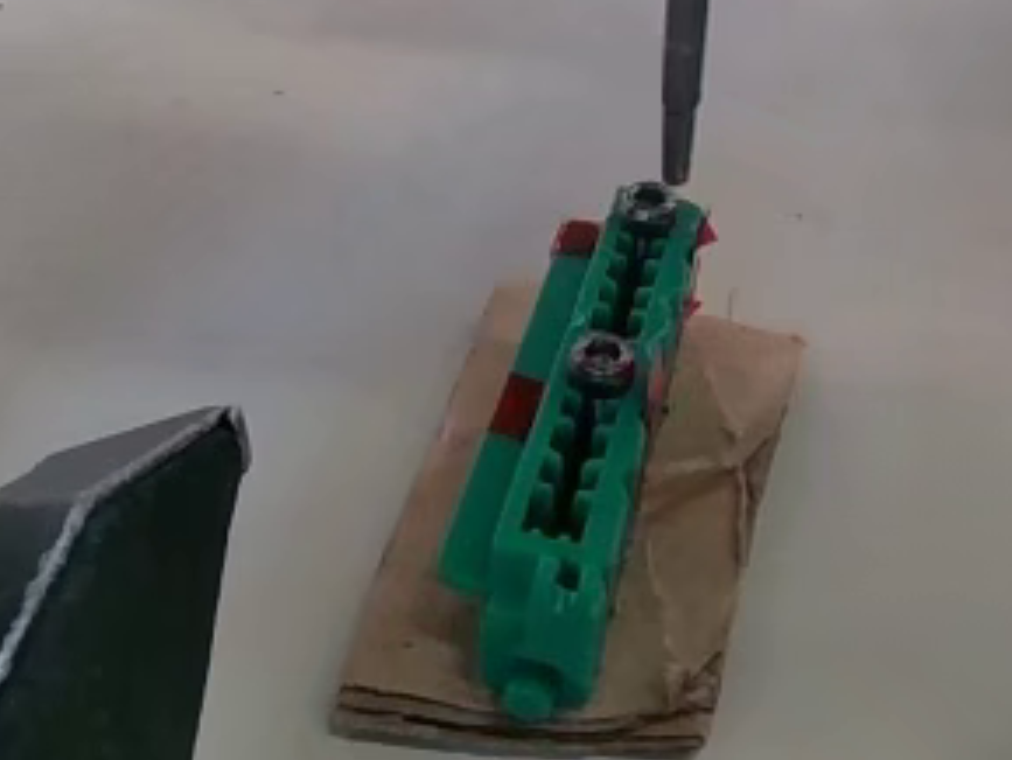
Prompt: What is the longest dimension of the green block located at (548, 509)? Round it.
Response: About 5 cm

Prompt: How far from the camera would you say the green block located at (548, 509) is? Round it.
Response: About 11 cm

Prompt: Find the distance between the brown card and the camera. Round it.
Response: About 11 cm

